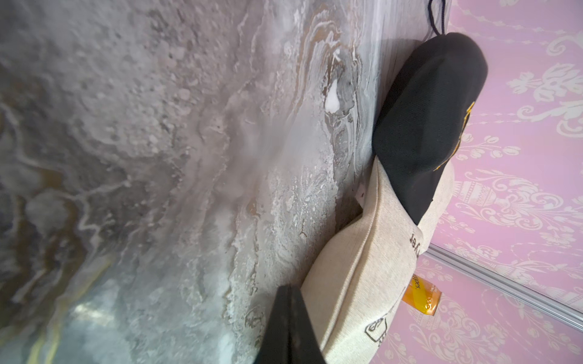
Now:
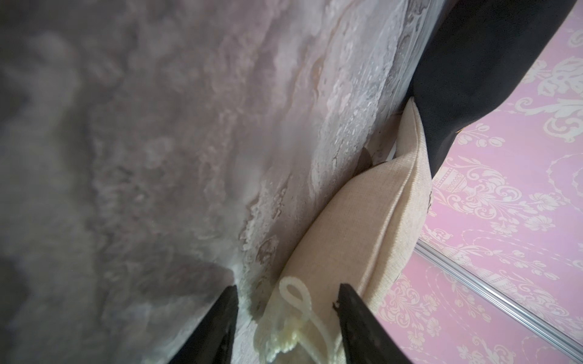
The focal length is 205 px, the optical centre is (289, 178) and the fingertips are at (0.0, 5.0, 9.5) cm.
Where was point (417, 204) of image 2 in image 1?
[383, 258]
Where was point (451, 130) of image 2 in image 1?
[414, 180]
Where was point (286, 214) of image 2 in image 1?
[263, 287]
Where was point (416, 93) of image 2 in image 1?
[378, 152]
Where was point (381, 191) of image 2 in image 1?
[344, 254]
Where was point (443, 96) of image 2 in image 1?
[396, 155]
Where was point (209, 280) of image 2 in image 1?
[206, 349]
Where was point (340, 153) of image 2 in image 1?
[306, 228]
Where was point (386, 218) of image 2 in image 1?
[345, 279]
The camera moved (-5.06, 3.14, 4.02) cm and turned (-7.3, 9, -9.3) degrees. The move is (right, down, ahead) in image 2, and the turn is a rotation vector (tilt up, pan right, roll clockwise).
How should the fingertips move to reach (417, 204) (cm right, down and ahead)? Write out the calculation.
Match in image 1: (383, 258)
Lens distortion: small
Without the rotation = (383, 258) rotated by (7.3, -9, 9.3) degrees = (333, 236)
Parallax in x = 333 − 417 = -84 px
Pixels from centre = 333 − 289 = 44 px
Depth = (focal length × move right − pixels from centre × move ahead) / parallax = (205 × (-5.06) − 44 × 4.02) / (-84) = (-1037.3 − 176.88) / (-84) = -1214.18 / (-84) = 14.5 cm
Right of the camera = (x − centre x) × depth / focal length = (417 − 289) × 14.5 / 205 = 9.1 cm
Down from the camera = (y − centre y) × depth / focal length = (204 − 178) × 14.5 / 205 = 1.8 cm
Offset = (right, down, depth) − fingertips = (9.1, 1.8, 14.5) − (0.0, 5.0, 9.5) = (9.1, -3.2, 5.0) cm
Between the fingers? no
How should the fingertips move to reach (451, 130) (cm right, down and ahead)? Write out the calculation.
Match in image 1: (414, 180)
Lens distortion: small
Without the rotation = (414, 180) rotated by (7.3, -9, 9.3) degrees = (374, 171)
Parallax in x = 374 − 451 = -77 px
Pixels from centre = 374 − 289 = 85 px
Depth = (focal length × move right − pixels from centre × move ahead) / parallax = (205 × (-5.06) − 85 × 4.02) / (-77) = (-1037.3 − 341.7) / (-77) = -1379 / (-77) = 17.9 cm
Right of the camera ≈ 14.2 cm
Down from the camera ≈ -4.0 cm
Offset = (right, down, depth) − fingertips = (14.2, -4.0, 17.9) − (0.0, 5.0, 9.5) = (14.2, -9.0, 8.4) cm
Between the fingers? no
